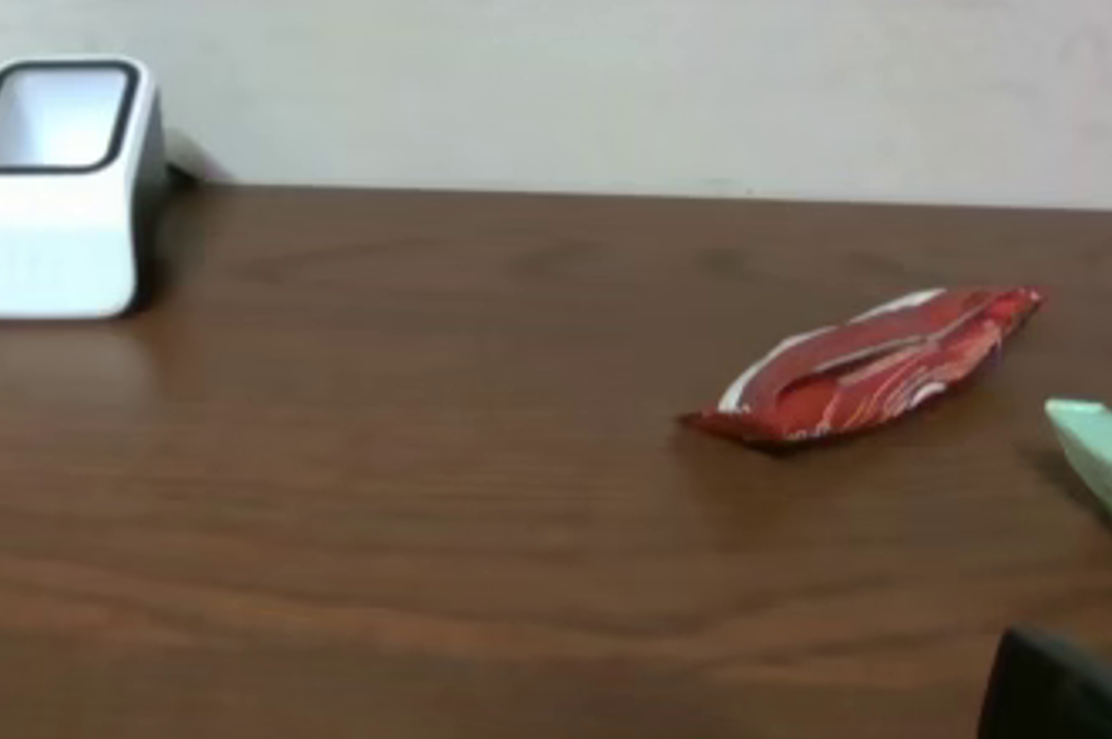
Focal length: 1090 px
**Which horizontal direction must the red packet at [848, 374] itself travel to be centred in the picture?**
Left.

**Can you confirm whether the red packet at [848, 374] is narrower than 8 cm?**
Yes.

